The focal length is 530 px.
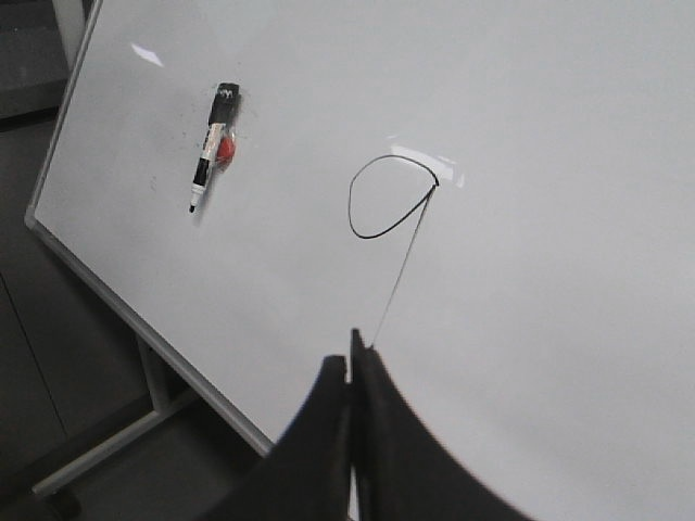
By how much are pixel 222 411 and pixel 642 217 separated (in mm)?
415

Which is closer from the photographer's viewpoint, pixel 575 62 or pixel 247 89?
pixel 575 62

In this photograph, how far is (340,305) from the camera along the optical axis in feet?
1.563

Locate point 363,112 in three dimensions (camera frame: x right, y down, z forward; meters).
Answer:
(0.017, -0.122, 0.483)

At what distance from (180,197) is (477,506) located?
0.601 m

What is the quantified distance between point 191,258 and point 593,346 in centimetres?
41.8

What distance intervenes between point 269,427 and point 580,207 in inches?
13.27

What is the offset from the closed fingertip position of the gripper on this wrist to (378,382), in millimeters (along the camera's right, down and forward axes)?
(3, -8, -20)

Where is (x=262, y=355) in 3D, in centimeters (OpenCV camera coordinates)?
(-8.0, 10.5, 52.4)

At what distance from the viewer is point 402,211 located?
45.0 cm

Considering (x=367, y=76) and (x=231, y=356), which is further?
(x=231, y=356)

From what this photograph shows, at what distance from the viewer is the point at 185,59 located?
63.8 centimetres

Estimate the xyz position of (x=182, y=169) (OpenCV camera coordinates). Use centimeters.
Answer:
(-18.7, -9.1, 62.2)

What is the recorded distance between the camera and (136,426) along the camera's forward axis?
1219 mm

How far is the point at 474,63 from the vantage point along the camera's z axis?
0.425 meters

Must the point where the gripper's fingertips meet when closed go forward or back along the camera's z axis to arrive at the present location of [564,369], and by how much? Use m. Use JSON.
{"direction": "forward", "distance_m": 0.245}

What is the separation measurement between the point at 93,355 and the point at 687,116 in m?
1.080

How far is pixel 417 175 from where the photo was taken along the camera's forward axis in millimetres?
445

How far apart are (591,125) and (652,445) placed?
0.209m

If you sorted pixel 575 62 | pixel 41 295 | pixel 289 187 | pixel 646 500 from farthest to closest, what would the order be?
pixel 41 295, pixel 289 187, pixel 575 62, pixel 646 500

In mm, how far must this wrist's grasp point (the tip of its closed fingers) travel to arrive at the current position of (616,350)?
286

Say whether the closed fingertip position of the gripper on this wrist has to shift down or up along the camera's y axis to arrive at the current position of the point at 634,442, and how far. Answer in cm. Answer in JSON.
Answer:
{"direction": "down", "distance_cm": 8.7}

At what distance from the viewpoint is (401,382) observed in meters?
0.435

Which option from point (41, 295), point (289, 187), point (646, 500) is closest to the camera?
point (646, 500)

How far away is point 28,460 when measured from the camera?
1108mm

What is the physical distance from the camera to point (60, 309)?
0.994 m

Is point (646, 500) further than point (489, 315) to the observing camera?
No
